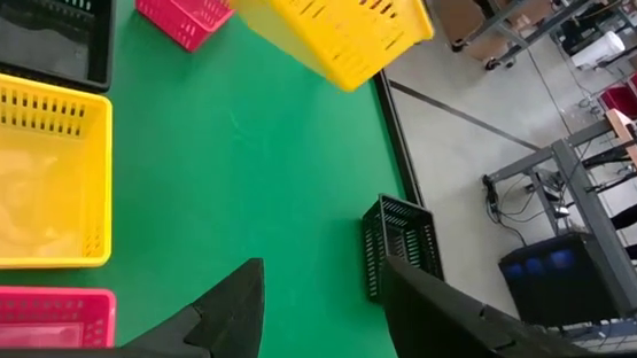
Quick one: depth of the red-pink basket at pixel (16,316)?
26.7 centimetres.

what's the in-plane offset to the red-pink basket at pixel (16,316) from the tool tip's line
Left by 20.8 centimetres, down by 11.3 centimetres.

